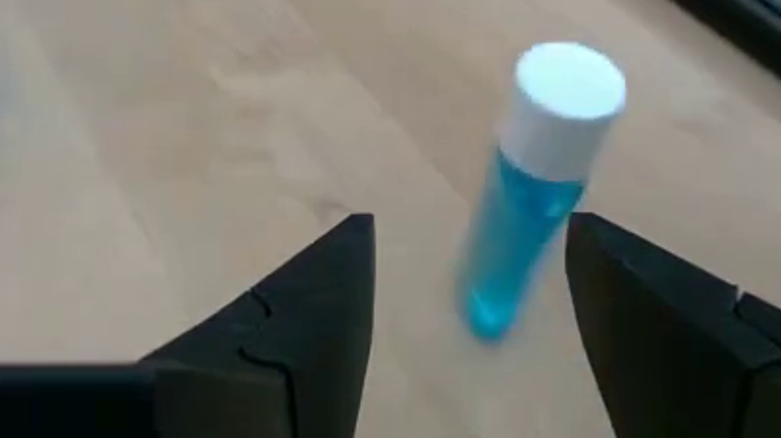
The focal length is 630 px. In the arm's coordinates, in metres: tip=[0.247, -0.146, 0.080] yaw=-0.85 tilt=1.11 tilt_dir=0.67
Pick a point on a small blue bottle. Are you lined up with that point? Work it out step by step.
Small blue bottle: at (534, 183)
Where the gripper would land if lowered straight down: (418, 404)
Error right in the picture ≈ 0.017 m
Error up in the picture ≈ 0.022 m
Picture right, in the arm's axes = (cos(yaw), sin(yaw)) = (cos(-0.85), sin(-0.85)) = (0.660, -0.751)
Picture up, in the arm's axes = (-sin(yaw), cos(yaw)) = (0.751, 0.660)
Move = error right * picture right + error up * picture up = 0.017 * (0.660, -0.751) + 0.022 * (0.751, 0.660) = (0.028, 0.002) m
New position = tip + move = (0.247, -0.146) + (0.028, 0.002) = (0.275, -0.144) m
Length of the move = sqrt(0.028^2 + 0.002^2) = 0.028 m
Lined up (within 0.02 m)? 0.028 >= 0.02, so no
